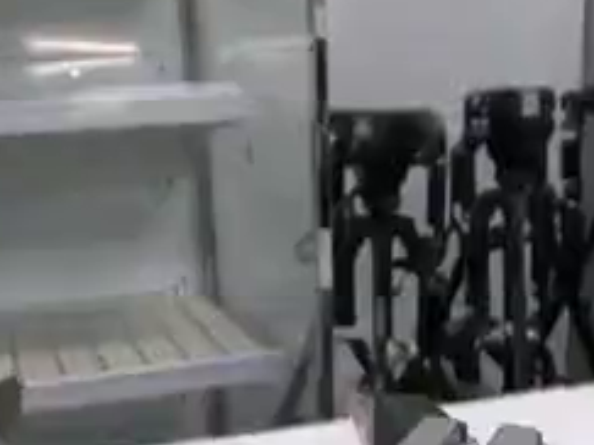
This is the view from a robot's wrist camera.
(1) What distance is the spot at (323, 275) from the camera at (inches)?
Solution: 41.1 in
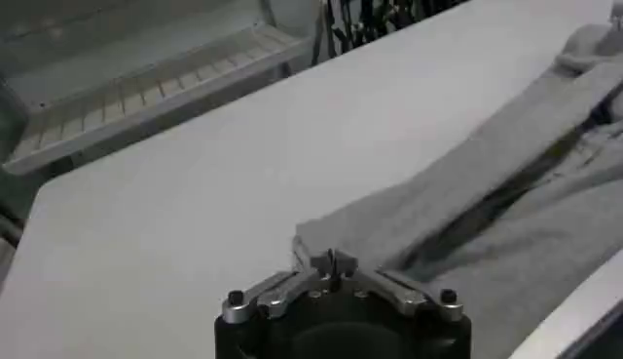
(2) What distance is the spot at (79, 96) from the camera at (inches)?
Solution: 43.1 in
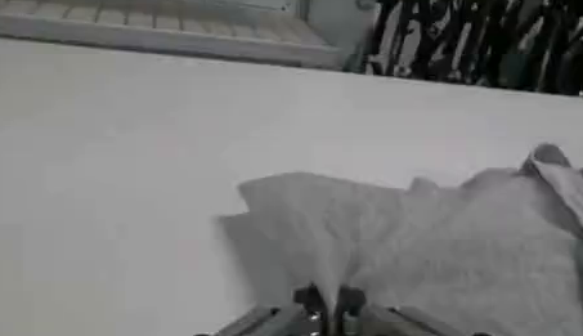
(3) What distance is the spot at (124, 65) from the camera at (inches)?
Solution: 20.7 in
